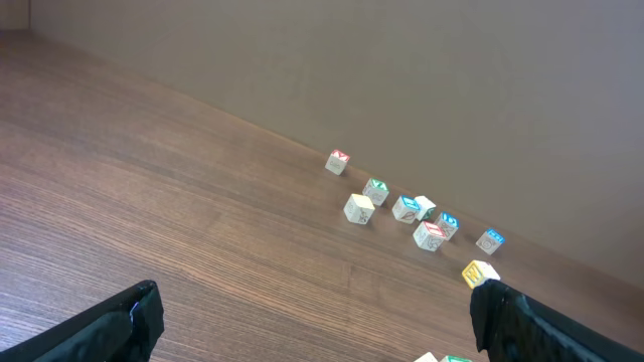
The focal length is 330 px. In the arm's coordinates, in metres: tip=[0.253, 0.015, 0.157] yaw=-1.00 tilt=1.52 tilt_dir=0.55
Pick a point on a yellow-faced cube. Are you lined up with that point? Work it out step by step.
Yellow-faced cube: pixel (479, 272)
Going straight down, the gripper lands: below the image
Offset right in the image ≈ 0.298 m
Offset up in the image ≈ 0.262 m
Image right, in the arm's axes = (cos(yaw), sin(yaw)) = (cos(-1.00), sin(-1.00)) = (0.540, -0.841)
Image up, in the arm's axes = (-sin(yaw), cos(yaw)) = (0.841, 0.540)
Move = offset right × image right + offset up × image up = 0.298 × (0.540, -0.841) + 0.262 × (0.841, 0.540) = (0.381, -0.109) m
Target = tip + move = (0.253, 0.015) + (0.381, -0.109) = (0.634, -0.094) m
Length of the move = √(0.381² + (-0.109)²) = 0.396 m
Lined up (within 0.02 m)? 0.396 ≥ 0.02, so no
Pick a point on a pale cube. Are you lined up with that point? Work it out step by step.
Pale cube: pixel (358, 207)
Going straight down, the gripper lands: below the image
Offset right in the image ≈ 0.118 m
Offset up in the image ≈ 0.315 m
Image right, in the arm's axes = (cos(yaw), sin(yaw)) = (cos(-1.00), sin(-1.00)) = (0.540, -0.841)
Image up, in the arm's axes = (-sin(yaw), cos(yaw)) = (0.841, 0.540)
Move = offset right × image right + offset up × image up = 0.118 × (0.540, -0.841) + 0.315 × (0.841, 0.540) = (0.329, 0.071) m
Target = tip + move = (0.253, 0.015) + (0.329, 0.071) = (0.582, 0.086) m
Length of the move = √(0.329² + 0.071²) = 0.337 m
Lined up (within 0.02 m)? 0.337 ≥ 0.02, so no
